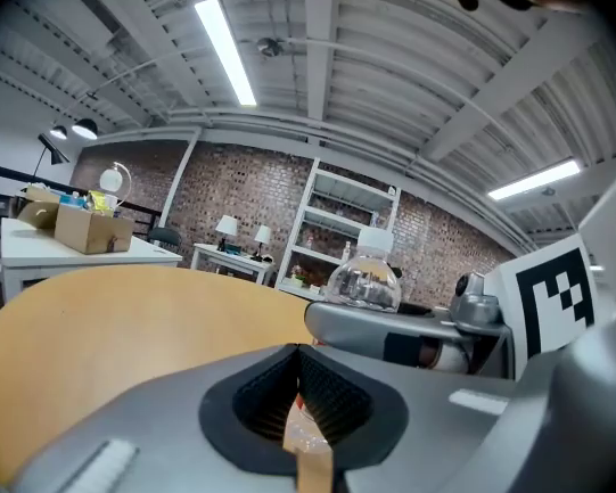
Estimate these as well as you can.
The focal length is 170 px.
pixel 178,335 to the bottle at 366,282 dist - 14 inches.
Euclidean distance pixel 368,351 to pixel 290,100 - 113 inches.
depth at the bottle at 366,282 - 5 inches.
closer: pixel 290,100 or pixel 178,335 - Pixel 178,335.
